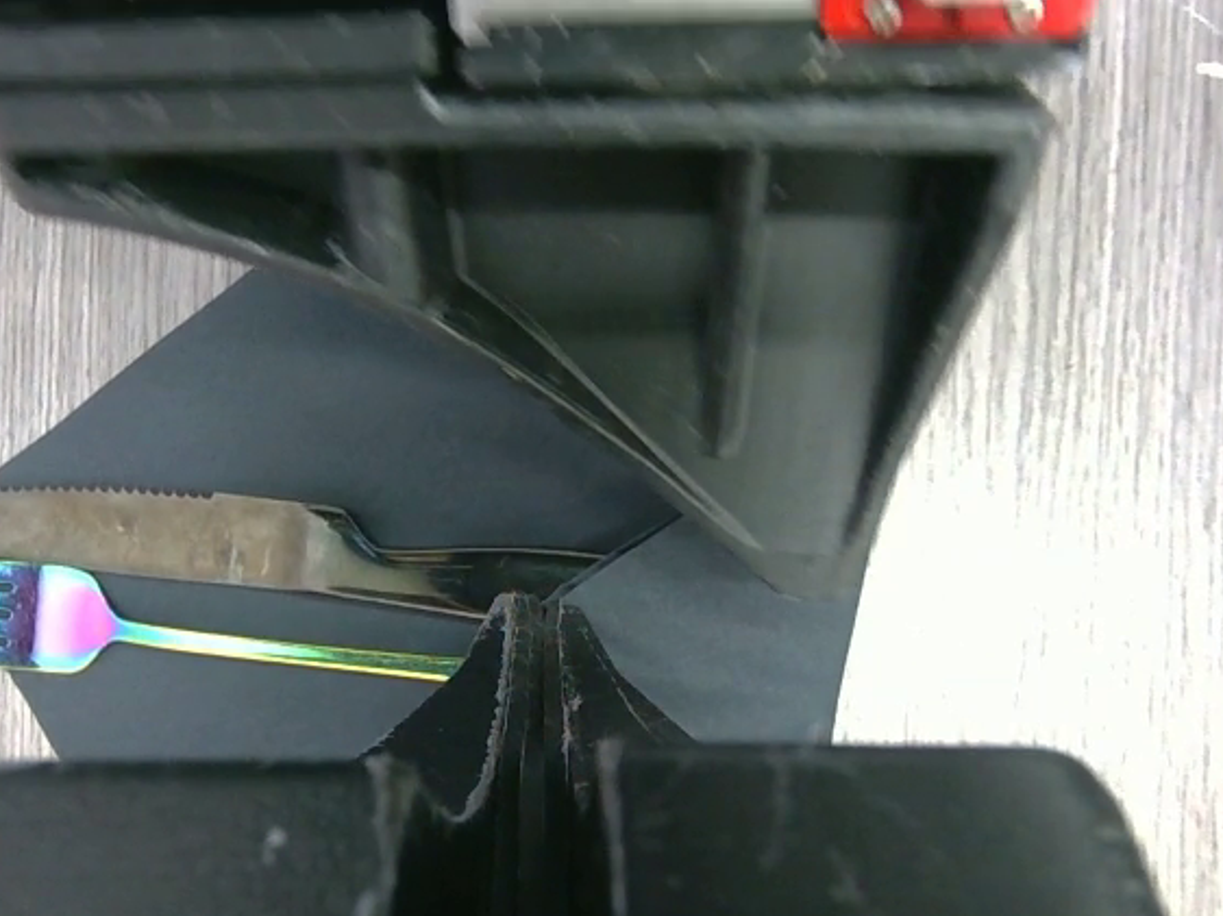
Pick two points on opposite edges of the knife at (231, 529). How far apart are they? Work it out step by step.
Real size ~ 1.9 cm
Edge pixels: (225, 585), (236, 496)
Size in pixels = sqrt((236 - 225)**2 + (585 - 496)**2) = 90 px
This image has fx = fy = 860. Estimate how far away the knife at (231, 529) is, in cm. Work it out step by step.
Depth = focal length * real size / size in pixels = 860 * 1.9 / 90 = 18.2 cm
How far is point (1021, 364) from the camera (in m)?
0.167
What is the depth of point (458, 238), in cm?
10.0
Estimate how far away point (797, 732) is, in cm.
17.0
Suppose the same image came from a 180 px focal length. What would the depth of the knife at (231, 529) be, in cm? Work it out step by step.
Depth = focal length * real size / size in pixels = 180 * 1.9 / 90 = 3.8 cm
